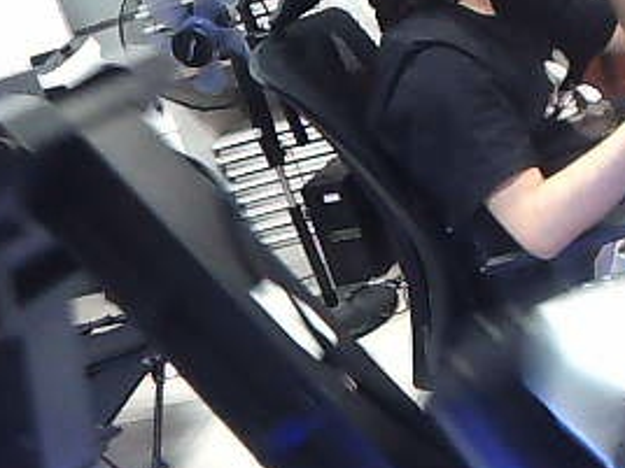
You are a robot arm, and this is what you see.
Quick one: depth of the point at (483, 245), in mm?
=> 1514
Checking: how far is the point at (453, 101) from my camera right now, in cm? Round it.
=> 144
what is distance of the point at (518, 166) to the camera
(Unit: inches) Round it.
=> 57
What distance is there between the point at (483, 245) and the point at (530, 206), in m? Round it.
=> 0.13
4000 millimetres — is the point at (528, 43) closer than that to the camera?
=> Yes.
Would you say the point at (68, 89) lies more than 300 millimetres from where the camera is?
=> Yes.
